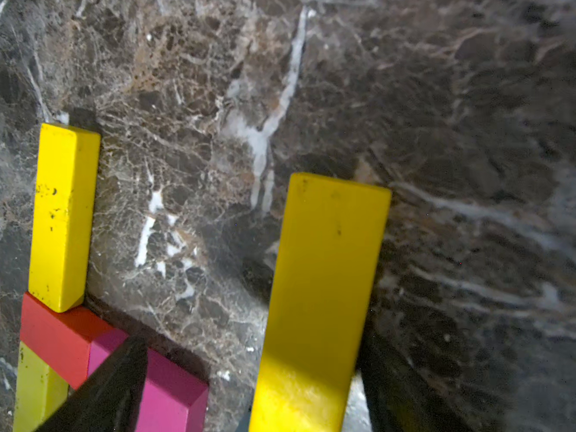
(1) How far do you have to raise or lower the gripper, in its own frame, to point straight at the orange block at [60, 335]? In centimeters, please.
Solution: You'd move 4.7 cm down.
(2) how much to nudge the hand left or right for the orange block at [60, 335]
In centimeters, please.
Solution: Around 10.0 cm left.
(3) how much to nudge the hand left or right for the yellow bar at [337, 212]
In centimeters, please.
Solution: Around 2.5 cm right.
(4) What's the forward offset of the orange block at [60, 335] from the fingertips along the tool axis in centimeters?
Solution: 3.9 cm or so.
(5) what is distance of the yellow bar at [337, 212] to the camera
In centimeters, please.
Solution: Around 8.7 cm.
